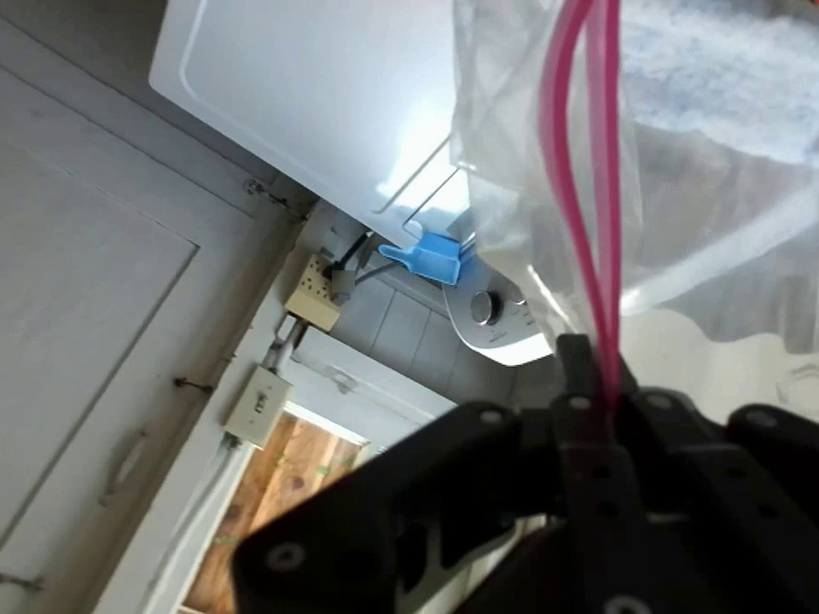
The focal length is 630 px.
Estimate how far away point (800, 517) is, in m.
0.087
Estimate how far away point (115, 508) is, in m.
0.882
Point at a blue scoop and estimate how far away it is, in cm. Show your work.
Pixel: (431, 257)
Edges: (415, 274), (429, 232)
Apparent span = sqrt((429 - 415)^2 + (274 - 232)^2) = 44 px
Physical span ≈ 6.8 cm
Depth = focal length * physical span / apparent span = 630 * 6.8 / 44 = 97.4 cm
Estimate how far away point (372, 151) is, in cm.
85.8
